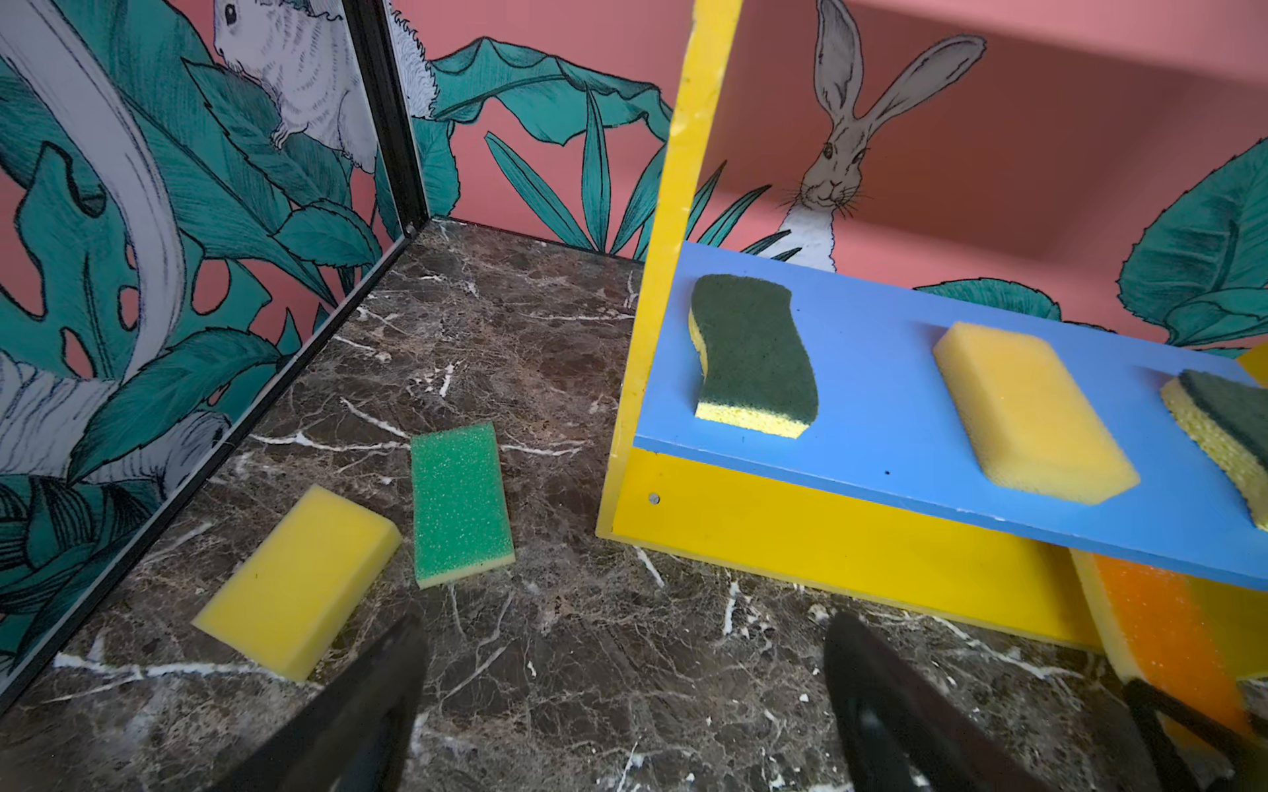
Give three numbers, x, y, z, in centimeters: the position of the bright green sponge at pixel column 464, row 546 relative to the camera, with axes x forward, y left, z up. (33.1, 11.6, -11.4)
